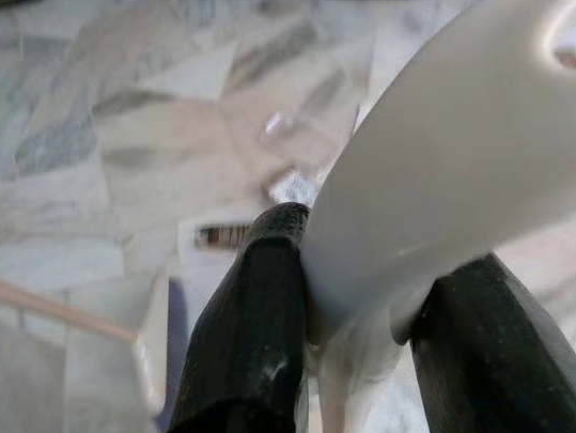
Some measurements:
Question: Given 200 cm, is the surface at (327, 30) nearer the camera than that? Return JSON.
Answer: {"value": true}

Question: Find the depth of the surface at (104, 276). I need it in cm. A rough figure will do. Return JSON.
Answer: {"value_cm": 88}

Question: Distance of the surface at (418, 22) from the lens? I need it in cm. A rough figure will do. Return JSON.
Answer: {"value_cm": 100}

Question: What's the z-distance of the surface at (110, 181) from the camera? I need it in cm. A rough figure will do. Return JSON.
Answer: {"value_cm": 96}

Question: The surface at (150, 136) farther than the surface at (114, 403) by? I need it in cm. A rough figure will do. Return JSON.
Answer: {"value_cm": 17}

Question: What's the depth to the surface at (25, 430)? I need it in cm. A rough figure will do. Return JSON.
Answer: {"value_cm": 84}

Question: The surface at (104, 276) to the surface at (25, 430), how far? I need it in cm. A rough figure will do. Return JSON.
Answer: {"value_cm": 32}

